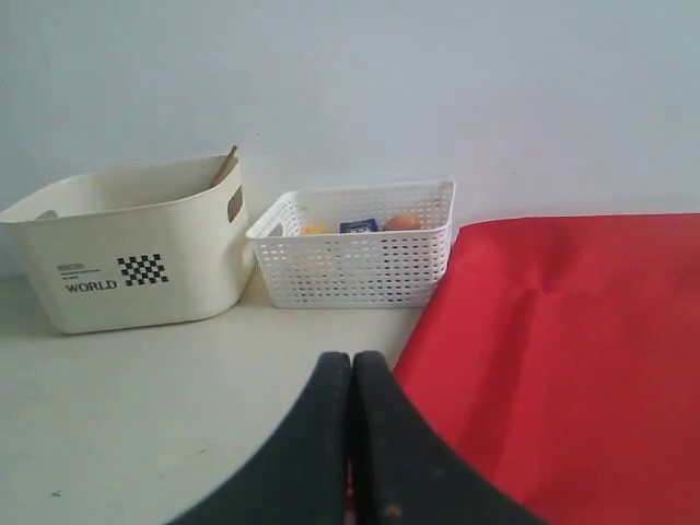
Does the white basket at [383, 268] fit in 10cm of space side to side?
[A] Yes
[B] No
[B] No
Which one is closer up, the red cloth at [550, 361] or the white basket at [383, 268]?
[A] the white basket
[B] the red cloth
[B] the red cloth
